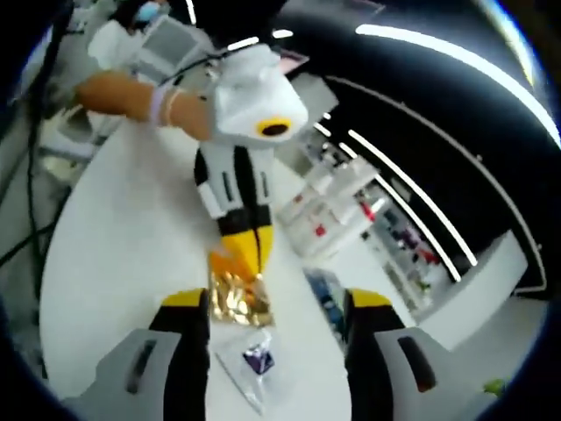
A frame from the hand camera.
Q1. From this vantage point, how far off is point (x=312, y=96) (millimeters)? Format: JSON
A1. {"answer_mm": 4057}

Q2. What depth would a depth sensor at the camera report for point (x=308, y=354) (millimeters)? Format: JSON
A2. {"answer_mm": 143}

Q3. What's the camera-distance offset of point (x=157, y=129) beyond point (x=227, y=301) (millimeters)? Format: JSON
A3. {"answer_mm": 89}

Q4. From the camera, how far is point (x=223, y=356) (millimeters)? Format: JSON
A4. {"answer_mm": 94}

Q5. Tell me if point (x=232, y=128) is beyond 60 millimetres from the camera. Format: JSON
A5. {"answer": true}

Q6. Tell me the distance from the camera to point (x=305, y=350). Use millimeters. Format: JSON
A6. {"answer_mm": 146}

Q7. distance between point (x=308, y=354) and point (x=157, y=129) (millimeters)? Format: JSON
A7. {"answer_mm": 351}

